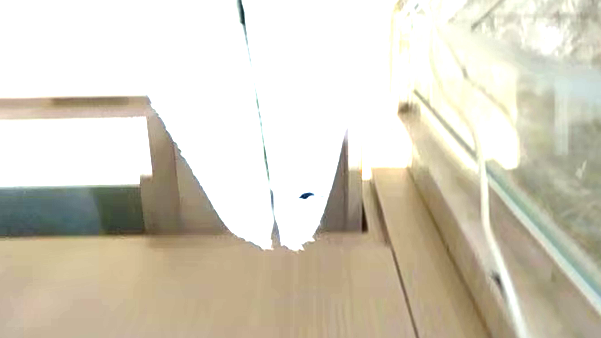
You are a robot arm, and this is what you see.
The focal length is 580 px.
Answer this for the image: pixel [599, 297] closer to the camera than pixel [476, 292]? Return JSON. {"answer": true}
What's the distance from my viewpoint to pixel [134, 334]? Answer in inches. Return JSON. {"answer_in": 17.5}
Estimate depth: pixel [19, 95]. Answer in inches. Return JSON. {"answer_in": 31.1}
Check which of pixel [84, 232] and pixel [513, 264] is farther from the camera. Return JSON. {"answer": "pixel [84, 232]"}
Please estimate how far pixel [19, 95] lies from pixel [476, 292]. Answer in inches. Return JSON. {"answer_in": 25.6}
